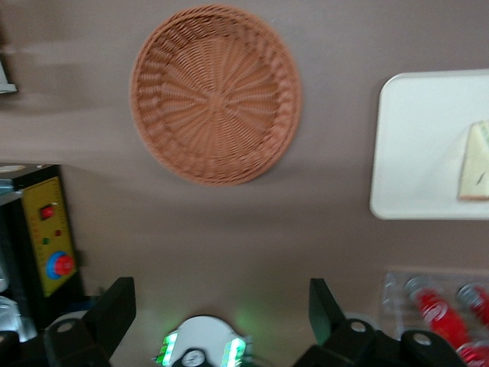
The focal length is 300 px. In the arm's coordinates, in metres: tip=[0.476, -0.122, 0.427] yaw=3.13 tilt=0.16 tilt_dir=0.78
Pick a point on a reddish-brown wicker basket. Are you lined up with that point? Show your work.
Reddish-brown wicker basket: pixel (216, 99)
Where the gripper would land: (262, 157)
Error right in the picture ≈ -0.084 m
Error up in the picture ≈ 0.100 m
Picture right, in the arm's axes = (cos(yaw), sin(yaw)) = (cos(3.13), sin(3.13)) = (-1.000, 0.012)
Picture up, in the arm's axes = (-sin(yaw), cos(yaw)) = (-0.012, -1.000)
Move = error right · picture right + error up · picture up = -0.084 · (-1.000, 0.012) + 0.100 · (-0.012, -1.000) = (0.083, -0.101) m
Target = tip + move = (0.476, -0.122) + (0.083, -0.101) = (0.559, -0.223) m
Length of the move = √(0.083² + (-0.101)²) = 0.131 m
Lined up (within 0.02 m)? 0.131 ≥ 0.02, so no
